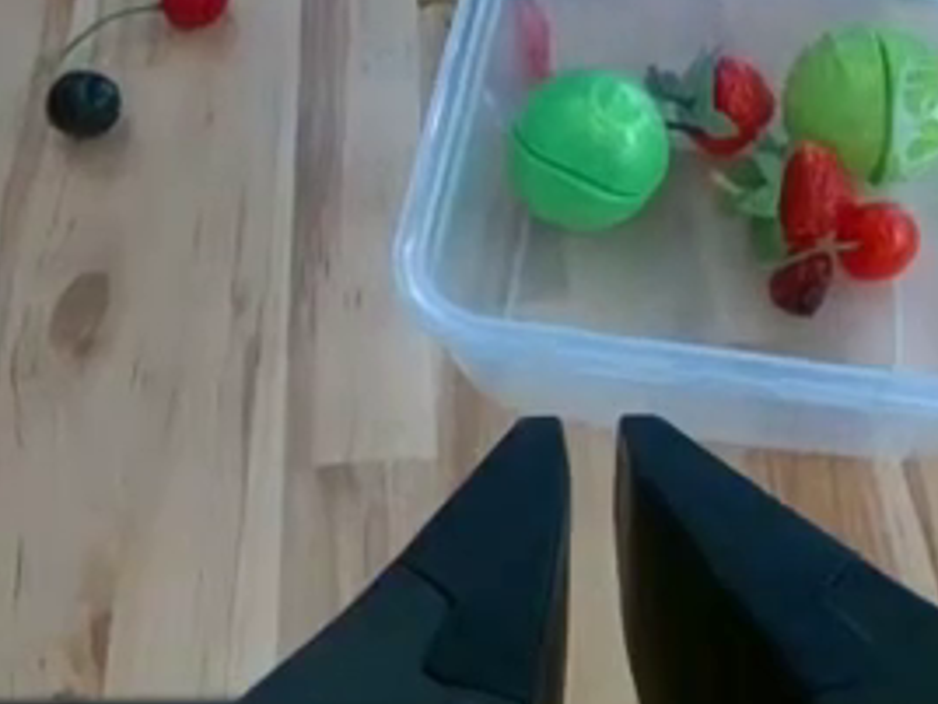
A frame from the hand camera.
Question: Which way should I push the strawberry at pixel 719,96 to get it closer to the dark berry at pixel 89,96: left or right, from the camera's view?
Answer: left

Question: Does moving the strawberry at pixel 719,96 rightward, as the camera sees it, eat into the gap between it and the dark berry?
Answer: no

